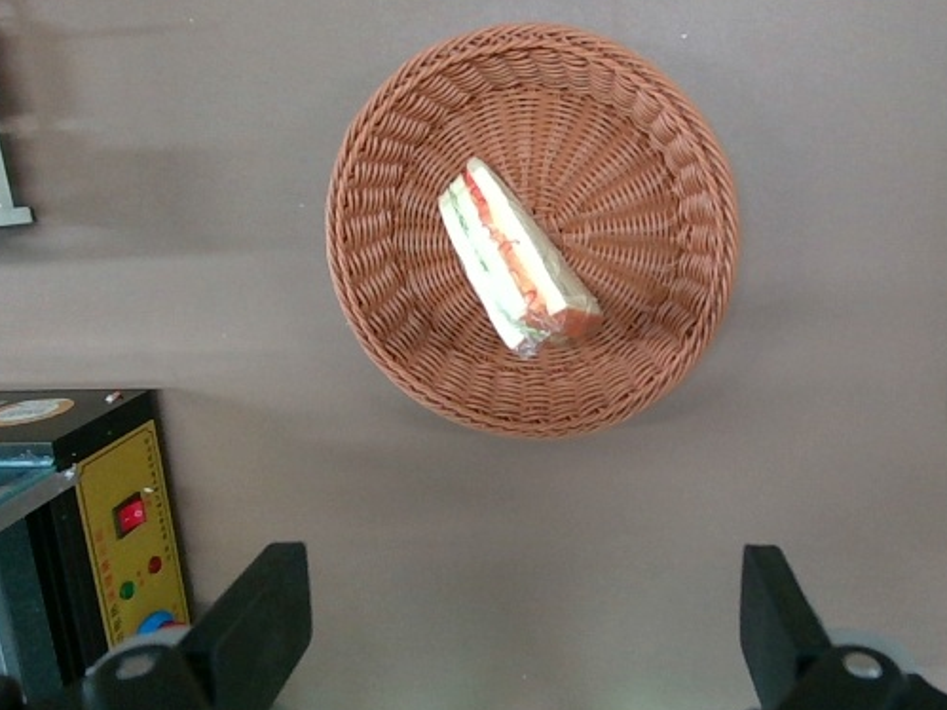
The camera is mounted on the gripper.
Prompt: To get the basket near x=640, y=139 more centred, should the arm rotate the camera a bit right?
Response: yes

Prompt: Which side should I shove the basket near x=640, y=139 from, left or right, so it slides out of the frame across the closer side edge?
Response: left

